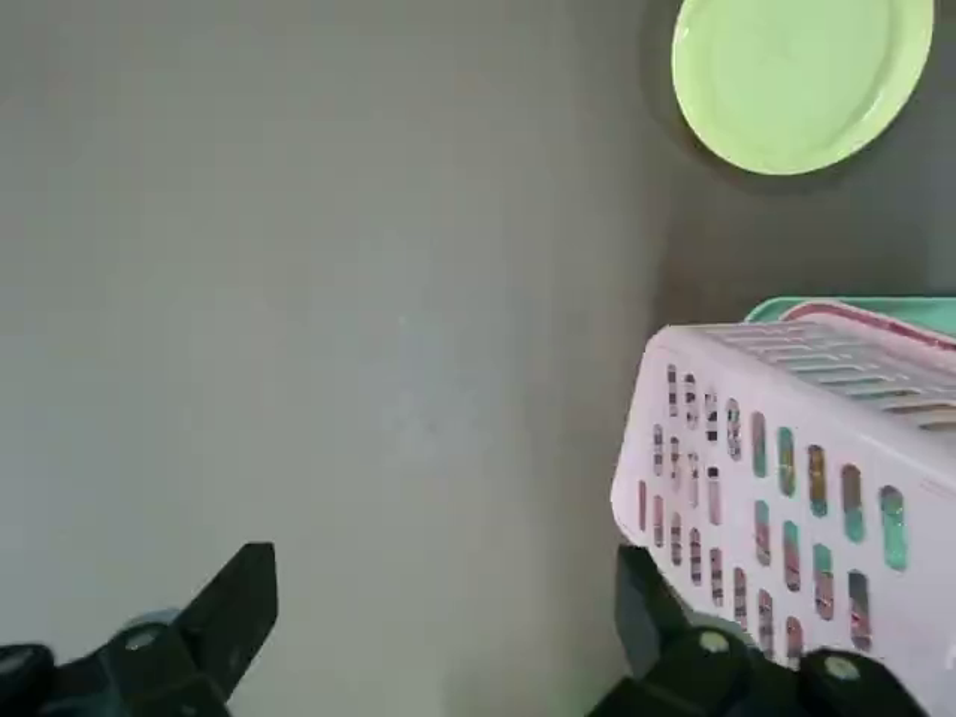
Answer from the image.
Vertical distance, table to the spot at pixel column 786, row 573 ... 30.6 cm.
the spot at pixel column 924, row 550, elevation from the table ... 35.1 cm.
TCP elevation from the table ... 38.7 cm.
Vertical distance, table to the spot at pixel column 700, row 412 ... 23.4 cm.
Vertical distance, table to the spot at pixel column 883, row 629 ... 34.6 cm.
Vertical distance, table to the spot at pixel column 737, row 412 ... 25.6 cm.
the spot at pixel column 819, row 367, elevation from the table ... 24.2 cm.
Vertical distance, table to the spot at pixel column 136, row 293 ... 0.0 cm.
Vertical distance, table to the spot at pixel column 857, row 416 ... 31.1 cm.
